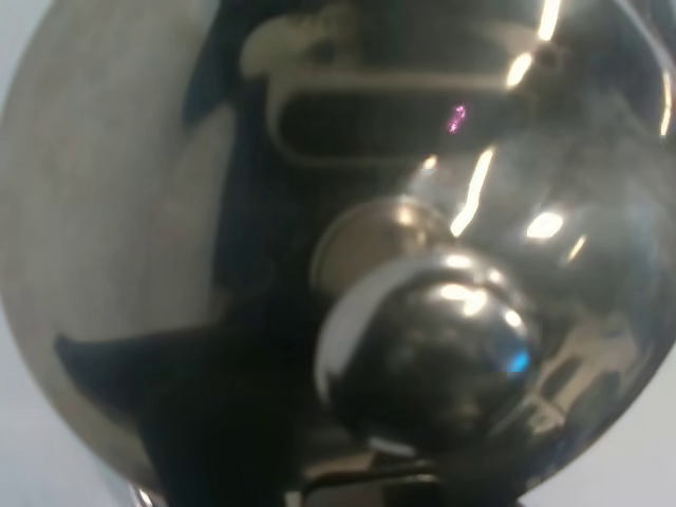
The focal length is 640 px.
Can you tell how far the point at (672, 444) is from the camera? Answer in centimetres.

The depth is 29.0 centimetres.

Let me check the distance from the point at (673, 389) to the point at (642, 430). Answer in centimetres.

Around 2.3 centimetres.

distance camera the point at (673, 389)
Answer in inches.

Roughly 11.3 inches from the viewpoint.

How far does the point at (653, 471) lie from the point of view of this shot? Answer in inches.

I'd say 11.4 inches.

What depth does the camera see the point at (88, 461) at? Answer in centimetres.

Close to 28.9 centimetres.

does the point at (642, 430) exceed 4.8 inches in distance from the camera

yep

